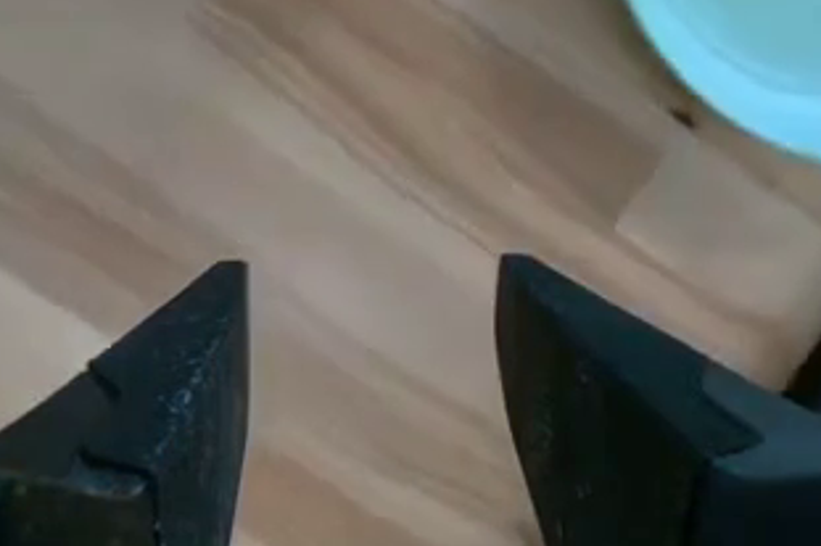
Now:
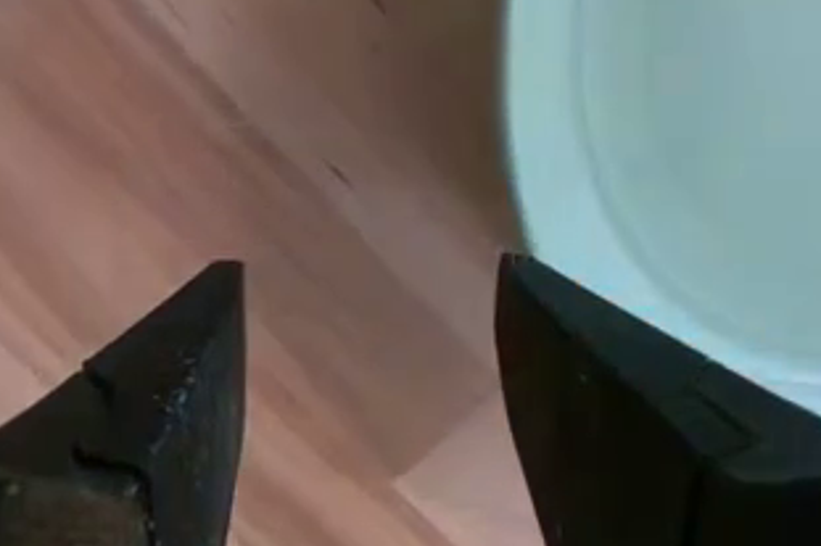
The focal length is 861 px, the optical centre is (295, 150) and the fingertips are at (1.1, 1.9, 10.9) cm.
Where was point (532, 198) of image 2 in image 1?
[666, 49]
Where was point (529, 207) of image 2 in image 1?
[667, 54]
